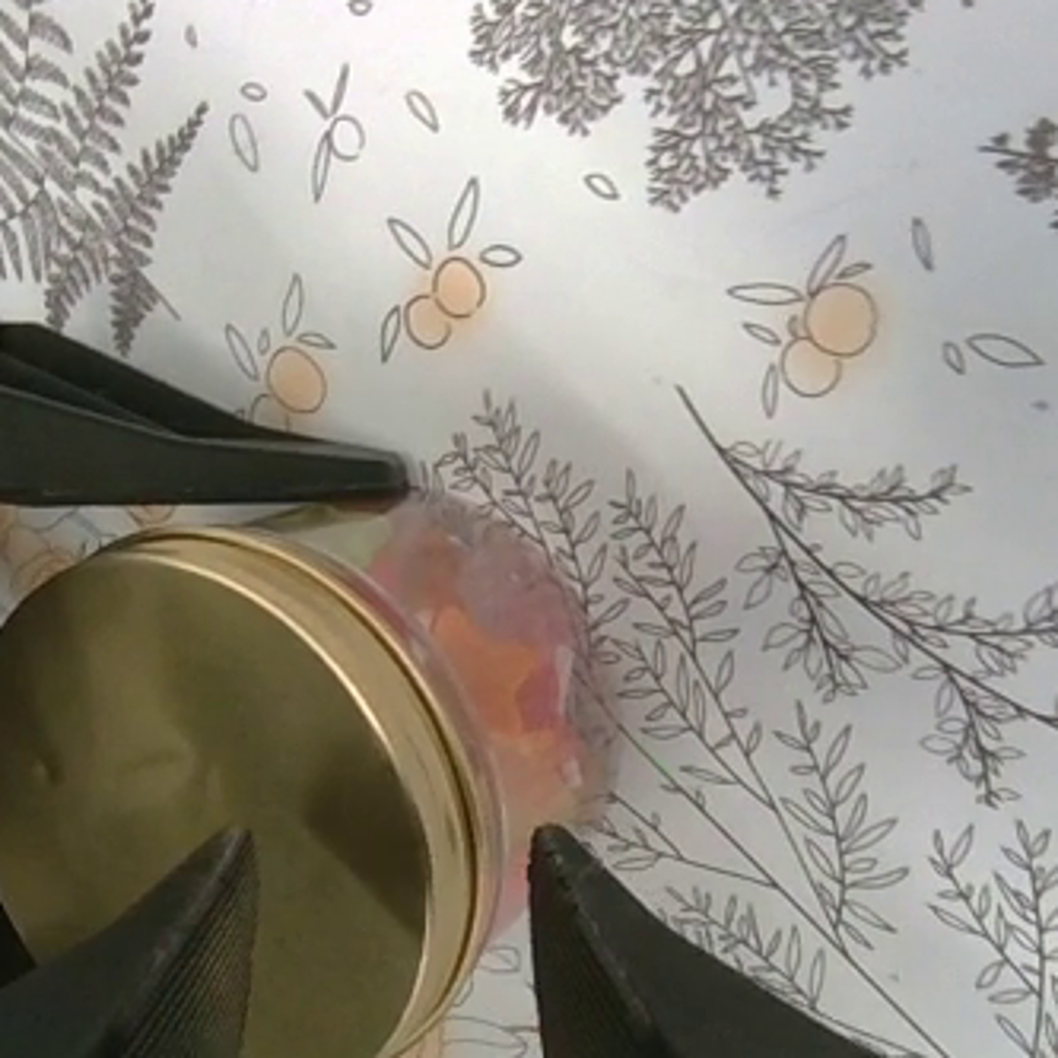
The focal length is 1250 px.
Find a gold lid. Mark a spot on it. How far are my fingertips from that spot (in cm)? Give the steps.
Where the fingertips would meet: at (389, 851), depth ≈ 14.9 cm
Gold lid: at (192, 684), depth ≈ 16.4 cm
Ahead = object depth - fingertip depth = 16.4 - 14.9 = 1.5 cm
Right of the fingertips ≈ -2.6 cm
Down from the fingertips ≈ -2.0 cm
Total distance = √(ahead² + right² + down²) = √(1.5² + (-2.6)² + (-2.0)²) = 3.6 cm
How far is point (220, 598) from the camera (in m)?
0.158
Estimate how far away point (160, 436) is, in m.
0.186
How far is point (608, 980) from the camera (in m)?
0.095
